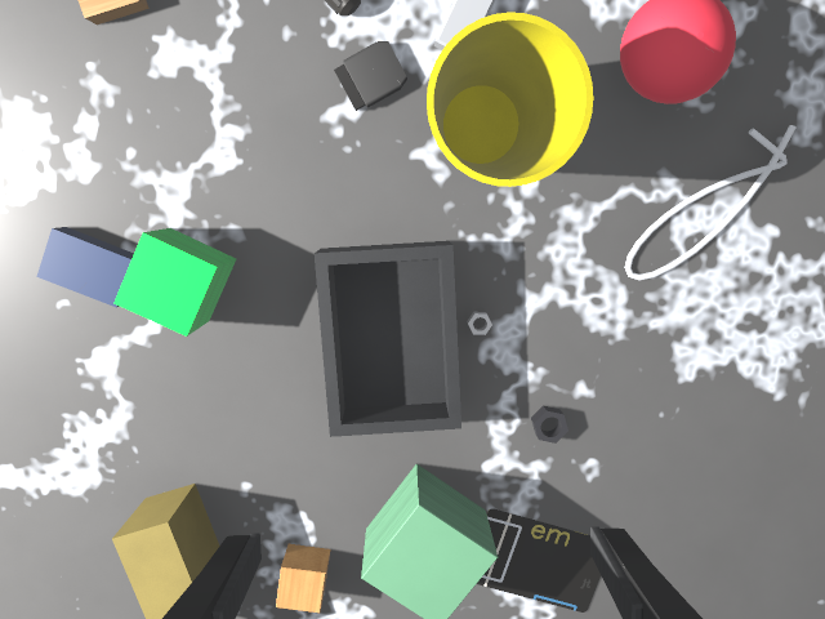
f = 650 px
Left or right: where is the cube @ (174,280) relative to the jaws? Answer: left
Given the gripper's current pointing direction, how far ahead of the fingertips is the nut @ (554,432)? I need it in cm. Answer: 26.9 cm
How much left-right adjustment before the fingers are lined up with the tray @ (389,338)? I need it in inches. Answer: 0.7 in to the left
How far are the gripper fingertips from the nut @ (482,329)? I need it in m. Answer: 0.270 m
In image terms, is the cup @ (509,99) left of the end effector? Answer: no
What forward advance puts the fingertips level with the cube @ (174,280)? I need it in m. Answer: 0.225 m
